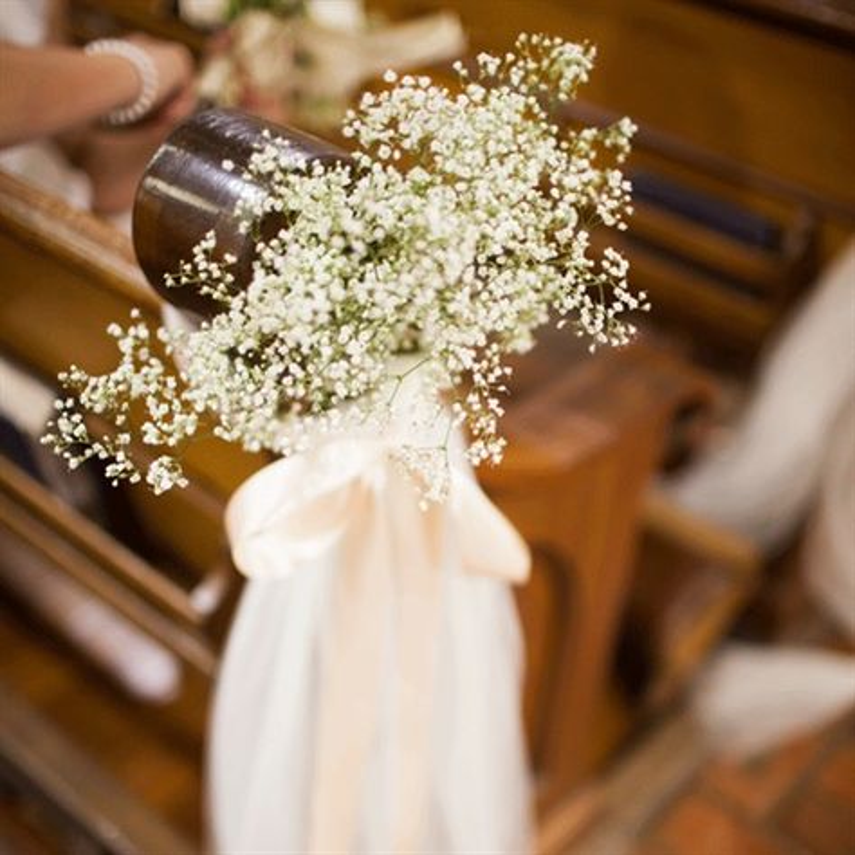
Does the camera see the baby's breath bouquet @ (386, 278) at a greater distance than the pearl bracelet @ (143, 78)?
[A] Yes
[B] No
B
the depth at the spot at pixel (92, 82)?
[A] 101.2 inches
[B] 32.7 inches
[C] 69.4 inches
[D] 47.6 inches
D
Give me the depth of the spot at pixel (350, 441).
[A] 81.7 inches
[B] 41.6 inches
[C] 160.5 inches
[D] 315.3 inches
B
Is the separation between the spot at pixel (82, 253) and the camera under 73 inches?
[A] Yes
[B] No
A
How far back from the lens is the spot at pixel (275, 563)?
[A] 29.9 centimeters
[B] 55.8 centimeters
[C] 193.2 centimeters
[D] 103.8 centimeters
D
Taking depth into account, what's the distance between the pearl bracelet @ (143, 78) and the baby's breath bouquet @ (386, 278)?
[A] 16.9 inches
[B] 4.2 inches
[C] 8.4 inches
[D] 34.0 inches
A
